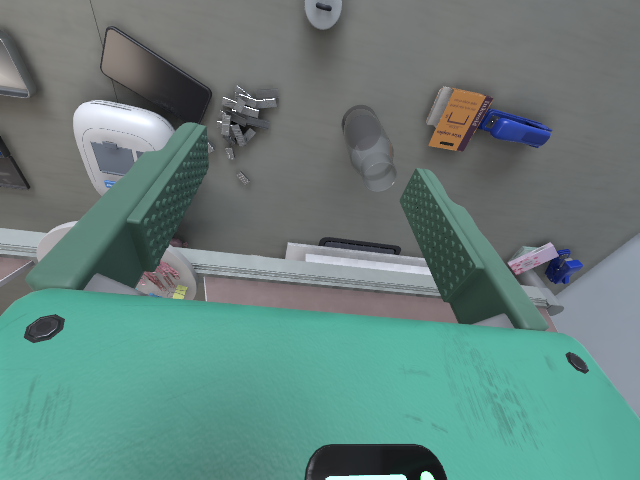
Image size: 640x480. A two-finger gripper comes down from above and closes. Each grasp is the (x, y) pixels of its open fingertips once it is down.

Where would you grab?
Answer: [[488, 139], [507, 108]]

